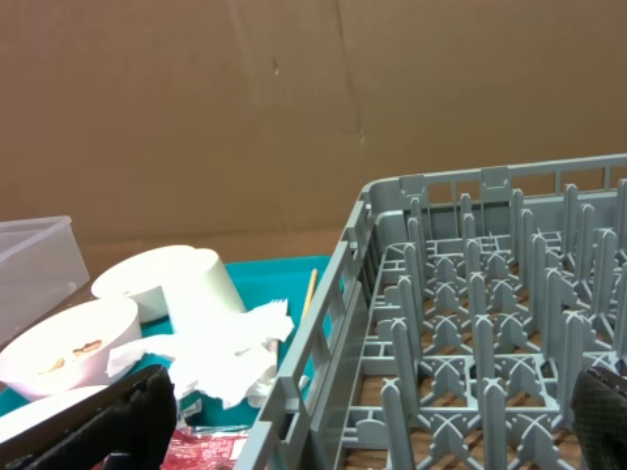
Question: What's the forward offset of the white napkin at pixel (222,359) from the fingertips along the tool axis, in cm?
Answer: 20.6

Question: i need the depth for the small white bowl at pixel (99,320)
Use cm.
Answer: 43.6

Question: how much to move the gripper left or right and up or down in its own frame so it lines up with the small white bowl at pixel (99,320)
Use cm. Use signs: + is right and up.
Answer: -28.6, -19.2

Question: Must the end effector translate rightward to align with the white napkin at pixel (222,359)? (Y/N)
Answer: N

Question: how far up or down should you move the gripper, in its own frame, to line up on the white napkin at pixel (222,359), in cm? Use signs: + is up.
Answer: -17.3

